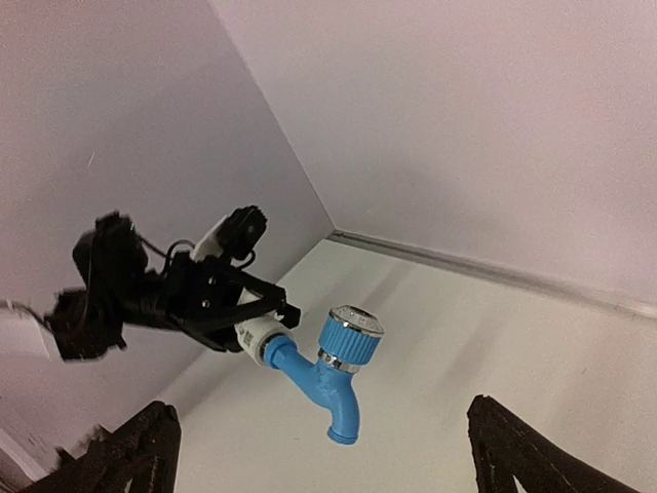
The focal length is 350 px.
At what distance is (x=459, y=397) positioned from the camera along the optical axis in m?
0.40

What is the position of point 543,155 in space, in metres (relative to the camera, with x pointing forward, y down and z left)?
(0.370, -0.114, -0.276)

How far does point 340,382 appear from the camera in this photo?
0.22 metres

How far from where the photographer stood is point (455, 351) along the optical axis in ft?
1.50

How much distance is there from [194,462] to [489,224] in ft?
2.03

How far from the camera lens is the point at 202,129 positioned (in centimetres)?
66.1

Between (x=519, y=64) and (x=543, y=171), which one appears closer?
(x=519, y=64)

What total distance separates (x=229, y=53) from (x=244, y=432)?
72.4 cm

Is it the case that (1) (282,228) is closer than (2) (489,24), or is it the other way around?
(2) (489,24)

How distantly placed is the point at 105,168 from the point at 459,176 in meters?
0.61

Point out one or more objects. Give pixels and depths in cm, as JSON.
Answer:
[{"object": "thin metal strip", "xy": [493, 272], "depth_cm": 54.4}]

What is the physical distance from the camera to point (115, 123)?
0.55 meters

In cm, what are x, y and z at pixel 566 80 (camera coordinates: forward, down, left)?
(28.6, -17.8, -26.2)

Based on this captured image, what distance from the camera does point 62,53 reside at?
45.4cm

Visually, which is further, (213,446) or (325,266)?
(325,266)

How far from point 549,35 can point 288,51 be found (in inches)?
17.37

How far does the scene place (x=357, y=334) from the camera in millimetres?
216

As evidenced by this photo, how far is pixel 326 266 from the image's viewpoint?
762mm
